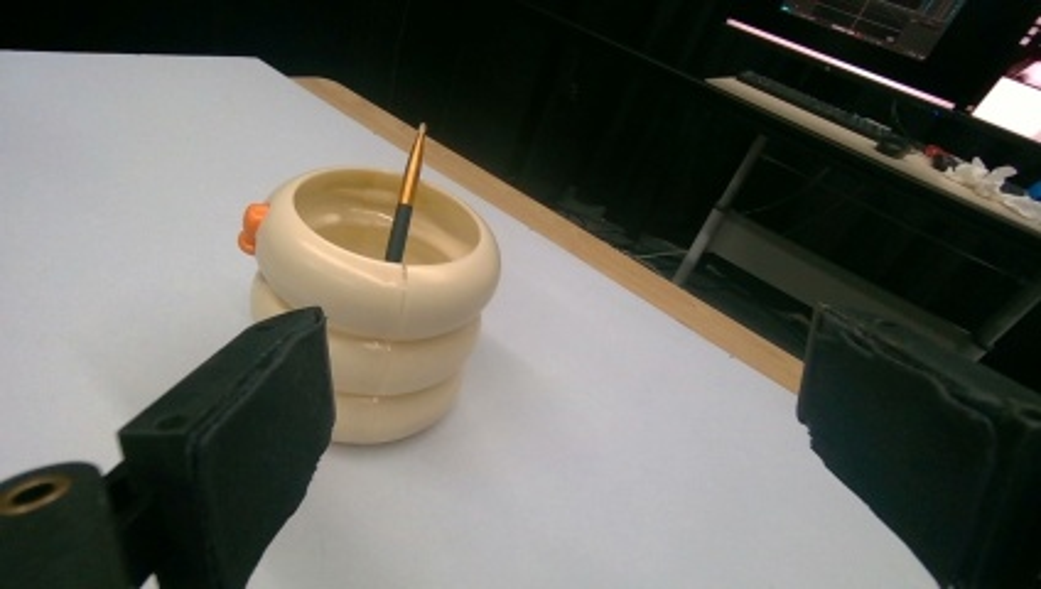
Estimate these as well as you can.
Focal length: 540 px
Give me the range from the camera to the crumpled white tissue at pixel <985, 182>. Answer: 1080 mm
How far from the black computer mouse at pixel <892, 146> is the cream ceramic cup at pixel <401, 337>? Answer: 1309 mm
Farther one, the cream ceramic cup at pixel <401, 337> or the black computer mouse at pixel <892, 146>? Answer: the black computer mouse
